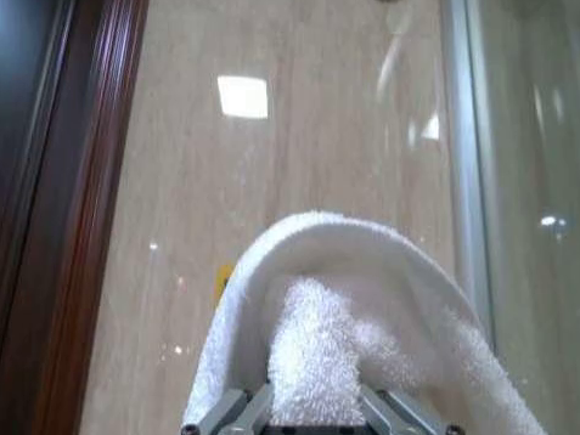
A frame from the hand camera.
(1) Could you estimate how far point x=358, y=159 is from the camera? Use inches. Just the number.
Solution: 23.2
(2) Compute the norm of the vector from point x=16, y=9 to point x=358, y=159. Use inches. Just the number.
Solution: 27.2
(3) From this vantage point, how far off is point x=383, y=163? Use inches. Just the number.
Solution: 23.2
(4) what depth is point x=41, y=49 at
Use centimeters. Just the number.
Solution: 74.6
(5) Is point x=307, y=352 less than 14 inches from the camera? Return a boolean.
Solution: true
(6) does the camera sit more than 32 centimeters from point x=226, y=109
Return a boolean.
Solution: true
